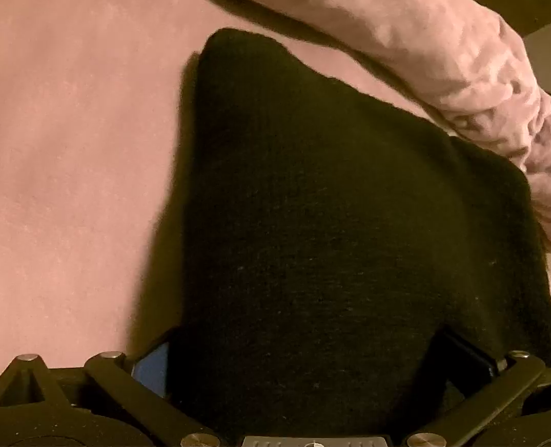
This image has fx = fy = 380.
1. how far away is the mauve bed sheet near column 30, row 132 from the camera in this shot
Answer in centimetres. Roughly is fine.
I'd estimate 14 centimetres.
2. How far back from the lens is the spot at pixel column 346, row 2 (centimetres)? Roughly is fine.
It's roughly 29 centimetres from the lens.
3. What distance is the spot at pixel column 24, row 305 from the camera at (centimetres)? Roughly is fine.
11 centimetres or so.
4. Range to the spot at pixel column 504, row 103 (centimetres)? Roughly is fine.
Approximately 46 centimetres.
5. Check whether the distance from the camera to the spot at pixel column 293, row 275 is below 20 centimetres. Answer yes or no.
yes
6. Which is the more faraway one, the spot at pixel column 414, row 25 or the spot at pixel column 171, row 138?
The spot at pixel column 414, row 25 is the farther one.
